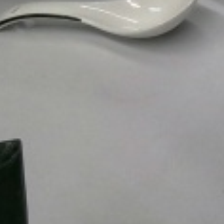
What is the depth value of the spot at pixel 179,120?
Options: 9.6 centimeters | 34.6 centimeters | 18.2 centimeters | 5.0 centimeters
18.2 centimeters

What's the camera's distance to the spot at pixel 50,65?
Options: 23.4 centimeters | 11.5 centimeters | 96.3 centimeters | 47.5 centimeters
23.4 centimeters

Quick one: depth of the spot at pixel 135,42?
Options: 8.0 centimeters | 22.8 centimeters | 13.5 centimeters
22.8 centimeters

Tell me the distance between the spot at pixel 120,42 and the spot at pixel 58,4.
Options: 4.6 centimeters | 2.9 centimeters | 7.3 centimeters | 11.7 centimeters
4.6 centimeters

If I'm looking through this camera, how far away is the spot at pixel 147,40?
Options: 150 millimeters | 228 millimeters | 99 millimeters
228 millimeters

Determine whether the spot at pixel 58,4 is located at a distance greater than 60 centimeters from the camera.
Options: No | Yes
No

